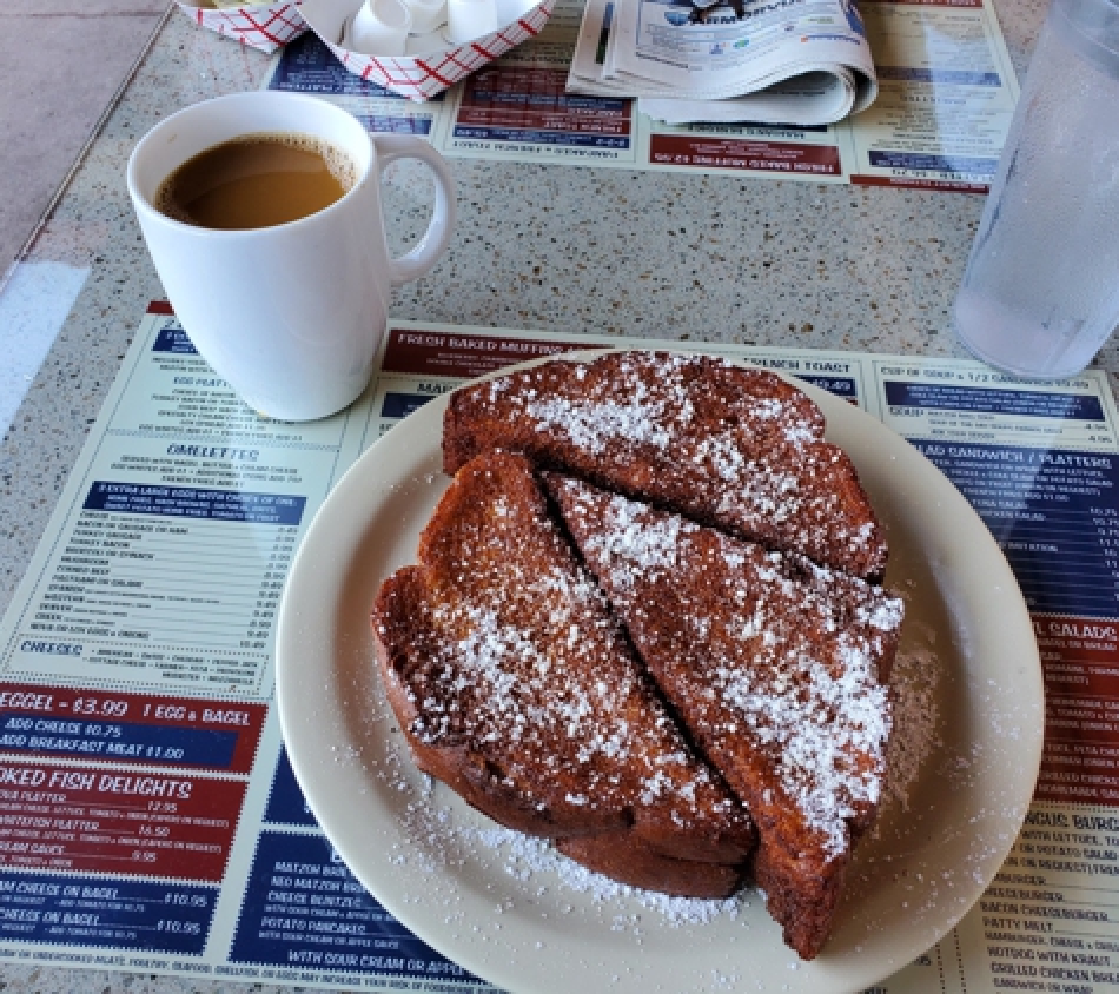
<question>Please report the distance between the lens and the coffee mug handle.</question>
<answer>0.460 m.</answer>
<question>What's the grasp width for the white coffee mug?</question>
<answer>0.091 m.</answer>
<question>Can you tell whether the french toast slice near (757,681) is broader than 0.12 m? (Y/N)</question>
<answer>N.</answer>
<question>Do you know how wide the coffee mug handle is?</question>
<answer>0.025 m.</answer>
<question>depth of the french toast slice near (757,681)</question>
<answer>0.368 m.</answer>
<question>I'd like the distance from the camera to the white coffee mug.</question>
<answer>0.405 m.</answer>
